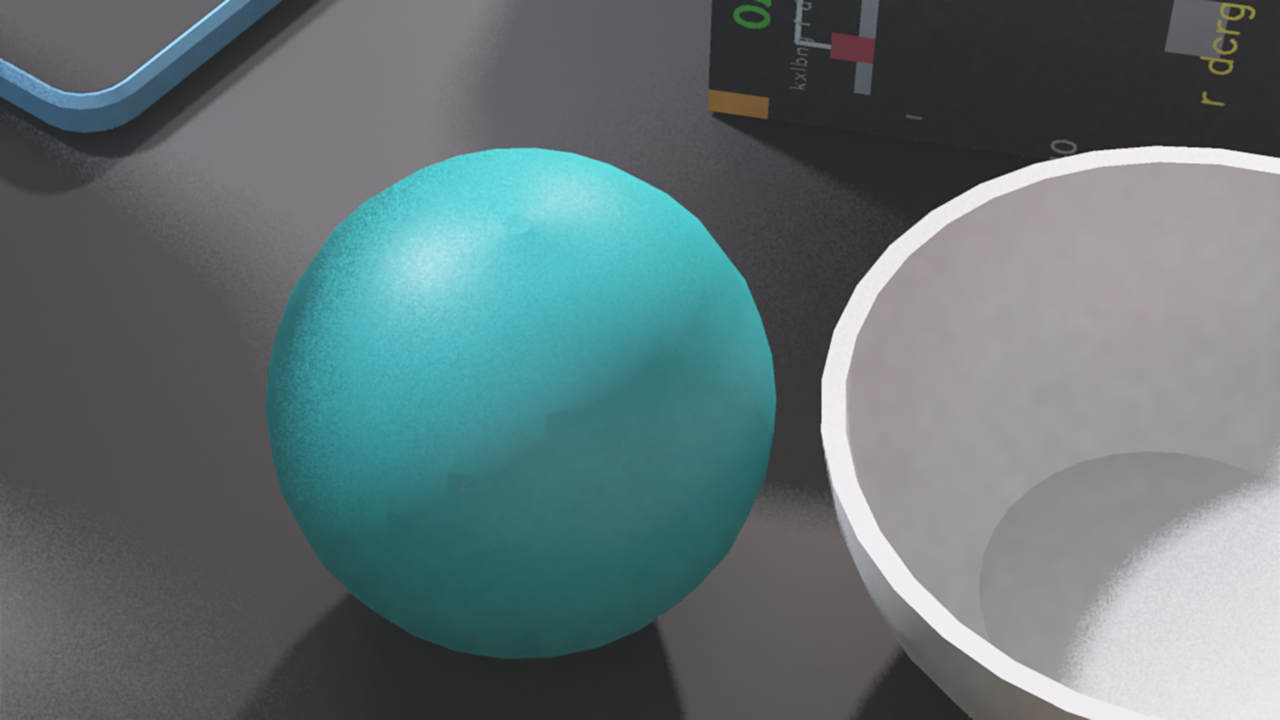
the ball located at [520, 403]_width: 6.5 cm
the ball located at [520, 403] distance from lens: 35.5 cm
